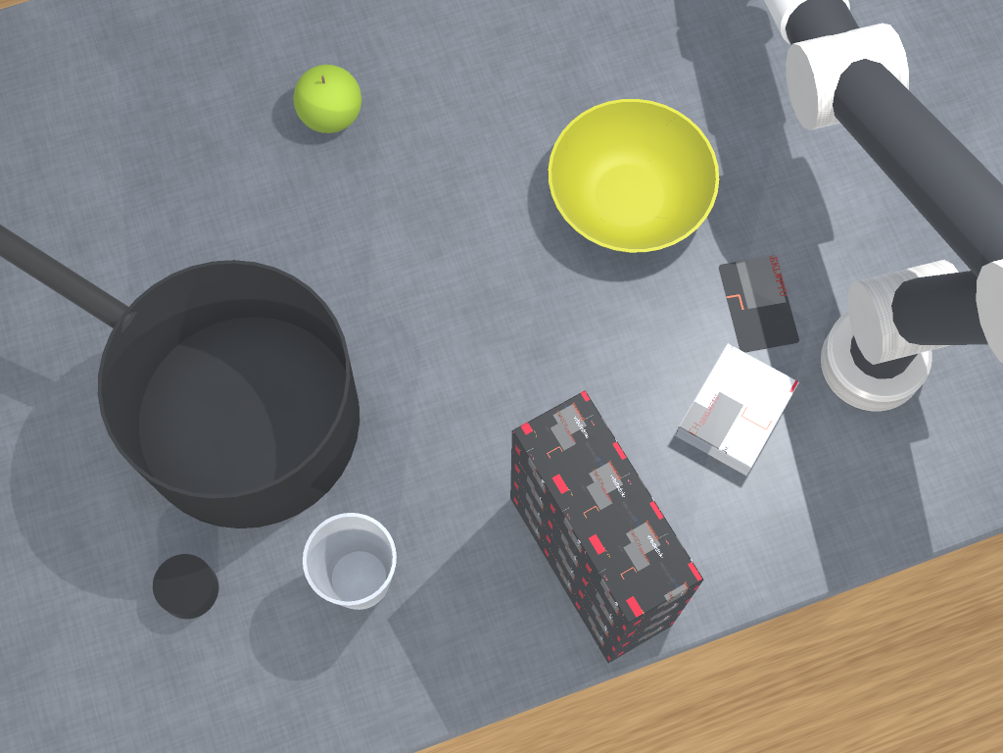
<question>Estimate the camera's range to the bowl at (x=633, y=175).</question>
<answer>1.31 metres</answer>
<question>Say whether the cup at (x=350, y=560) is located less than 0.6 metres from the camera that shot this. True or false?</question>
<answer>false</answer>
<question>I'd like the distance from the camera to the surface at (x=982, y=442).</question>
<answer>1.23 metres</answer>
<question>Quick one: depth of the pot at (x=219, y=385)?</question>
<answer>1.24 metres</answer>
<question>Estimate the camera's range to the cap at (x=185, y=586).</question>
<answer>1.17 metres</answer>
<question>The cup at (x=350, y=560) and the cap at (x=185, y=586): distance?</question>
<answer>0.14 metres</answer>
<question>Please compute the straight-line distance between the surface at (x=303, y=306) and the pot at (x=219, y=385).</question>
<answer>0.11 metres</answer>
